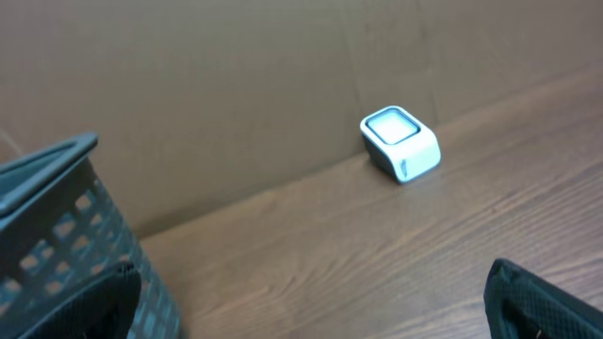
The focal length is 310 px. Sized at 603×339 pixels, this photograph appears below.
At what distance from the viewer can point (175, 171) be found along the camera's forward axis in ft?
2.073

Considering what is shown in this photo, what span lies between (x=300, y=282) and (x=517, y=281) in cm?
36.8

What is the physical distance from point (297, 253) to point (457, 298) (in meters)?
0.225

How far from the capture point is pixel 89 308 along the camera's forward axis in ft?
0.240

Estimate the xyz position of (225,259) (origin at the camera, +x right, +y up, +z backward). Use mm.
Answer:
(-131, -150, -515)

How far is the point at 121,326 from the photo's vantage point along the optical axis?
0.286ft

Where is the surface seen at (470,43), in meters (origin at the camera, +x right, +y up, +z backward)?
(0.319, 0.242, -0.579)

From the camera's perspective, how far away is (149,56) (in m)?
0.527

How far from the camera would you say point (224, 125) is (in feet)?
1.966

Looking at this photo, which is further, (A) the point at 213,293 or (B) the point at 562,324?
(A) the point at 213,293

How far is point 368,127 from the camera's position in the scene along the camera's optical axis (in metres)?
0.550

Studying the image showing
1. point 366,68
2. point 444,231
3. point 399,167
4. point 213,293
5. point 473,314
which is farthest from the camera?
point 366,68

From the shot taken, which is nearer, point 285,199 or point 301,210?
point 301,210

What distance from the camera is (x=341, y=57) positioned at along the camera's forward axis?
56.4cm

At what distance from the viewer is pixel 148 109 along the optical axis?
569 millimetres

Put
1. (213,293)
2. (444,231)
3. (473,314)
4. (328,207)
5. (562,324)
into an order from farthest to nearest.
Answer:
(328,207), (213,293), (444,231), (473,314), (562,324)

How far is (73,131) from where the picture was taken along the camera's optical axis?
0.570 m

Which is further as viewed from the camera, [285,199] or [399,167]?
[285,199]

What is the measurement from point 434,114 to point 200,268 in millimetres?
544

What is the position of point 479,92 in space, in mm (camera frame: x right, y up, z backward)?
(362, 160, -627)

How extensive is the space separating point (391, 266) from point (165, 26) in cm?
51.4

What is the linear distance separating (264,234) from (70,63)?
1.454 ft

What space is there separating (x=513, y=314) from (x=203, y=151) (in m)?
0.600
